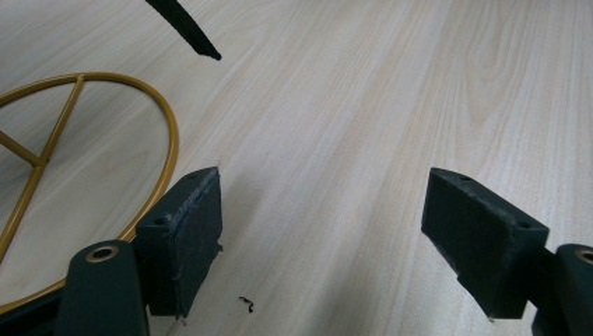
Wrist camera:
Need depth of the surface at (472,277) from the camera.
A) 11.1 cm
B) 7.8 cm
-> B)
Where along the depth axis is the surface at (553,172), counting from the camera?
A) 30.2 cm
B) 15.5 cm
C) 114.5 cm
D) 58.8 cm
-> B)
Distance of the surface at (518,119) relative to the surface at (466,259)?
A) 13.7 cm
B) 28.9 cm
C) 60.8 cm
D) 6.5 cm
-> A)
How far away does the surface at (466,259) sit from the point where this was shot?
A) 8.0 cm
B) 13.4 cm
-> A)
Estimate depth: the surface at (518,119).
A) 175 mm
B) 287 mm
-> A)
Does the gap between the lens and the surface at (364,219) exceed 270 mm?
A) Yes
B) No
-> B)
